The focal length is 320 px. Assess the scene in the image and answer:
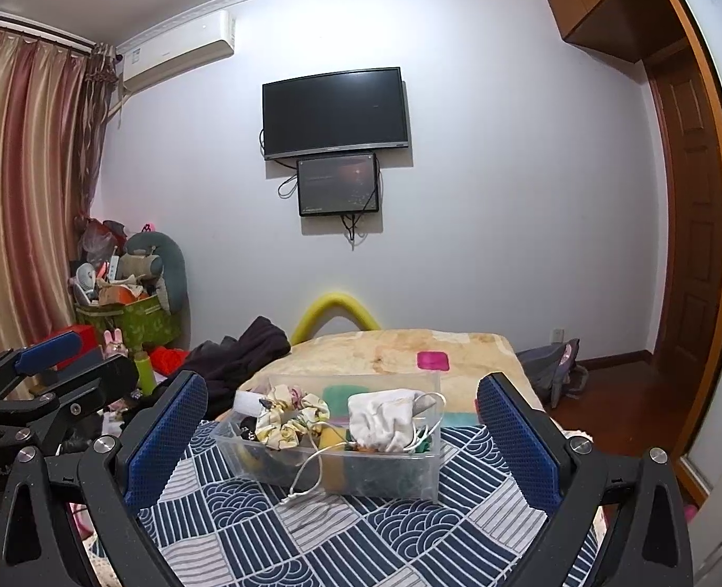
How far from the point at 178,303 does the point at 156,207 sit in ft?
2.073

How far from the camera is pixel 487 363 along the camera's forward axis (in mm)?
809

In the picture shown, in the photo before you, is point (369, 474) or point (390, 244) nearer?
point (369, 474)

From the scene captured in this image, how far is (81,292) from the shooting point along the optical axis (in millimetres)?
1358

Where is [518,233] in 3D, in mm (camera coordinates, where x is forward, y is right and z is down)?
(1528, 824, -306)

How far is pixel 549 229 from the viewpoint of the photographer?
1506 millimetres

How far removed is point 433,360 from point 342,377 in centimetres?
45.4

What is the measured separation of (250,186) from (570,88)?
1937mm

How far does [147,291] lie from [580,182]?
2503mm

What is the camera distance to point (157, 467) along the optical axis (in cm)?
7.1

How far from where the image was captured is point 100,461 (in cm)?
5.5

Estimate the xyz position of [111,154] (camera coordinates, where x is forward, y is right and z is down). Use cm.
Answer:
(160.2, -171.9, -96.6)

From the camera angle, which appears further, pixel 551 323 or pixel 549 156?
pixel 551 323

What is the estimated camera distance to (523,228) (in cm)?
152.1

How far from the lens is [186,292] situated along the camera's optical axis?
1672 mm

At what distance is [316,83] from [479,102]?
0.842 metres

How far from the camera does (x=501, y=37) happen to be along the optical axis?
126.8 cm

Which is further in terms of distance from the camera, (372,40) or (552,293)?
(552,293)

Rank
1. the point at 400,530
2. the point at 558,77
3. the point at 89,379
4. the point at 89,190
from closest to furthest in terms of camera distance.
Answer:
the point at 89,379
the point at 400,530
the point at 558,77
the point at 89,190

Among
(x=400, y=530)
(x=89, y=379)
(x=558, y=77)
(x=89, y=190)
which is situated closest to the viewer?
(x=89, y=379)

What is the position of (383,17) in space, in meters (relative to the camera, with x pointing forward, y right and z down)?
(1.306, 0.157, -1.515)

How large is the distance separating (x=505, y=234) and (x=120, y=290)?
6.482ft

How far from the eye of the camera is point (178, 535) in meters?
0.239
